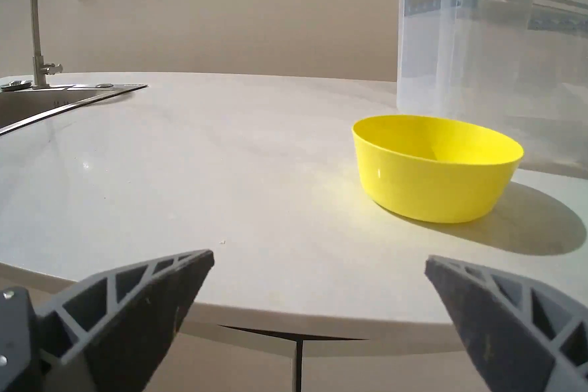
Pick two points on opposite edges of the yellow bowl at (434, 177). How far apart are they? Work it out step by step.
Real span ≈ 9.5 cm
Edges: (357, 159), (510, 180)
Span in the image = √((510 − 357)² + (180 − 159)²) = 154 px
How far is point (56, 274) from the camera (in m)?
0.14
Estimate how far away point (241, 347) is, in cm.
13.3
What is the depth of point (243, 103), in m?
0.55
